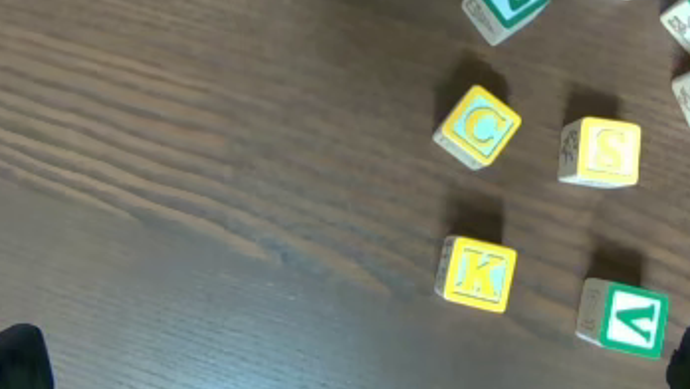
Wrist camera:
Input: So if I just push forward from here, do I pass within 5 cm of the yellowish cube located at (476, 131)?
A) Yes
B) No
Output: B)
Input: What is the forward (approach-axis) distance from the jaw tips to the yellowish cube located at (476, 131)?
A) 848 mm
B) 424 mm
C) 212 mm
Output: C)
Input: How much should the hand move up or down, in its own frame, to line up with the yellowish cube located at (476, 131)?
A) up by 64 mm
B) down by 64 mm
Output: B)
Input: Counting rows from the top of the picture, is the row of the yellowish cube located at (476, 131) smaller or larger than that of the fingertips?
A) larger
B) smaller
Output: B)
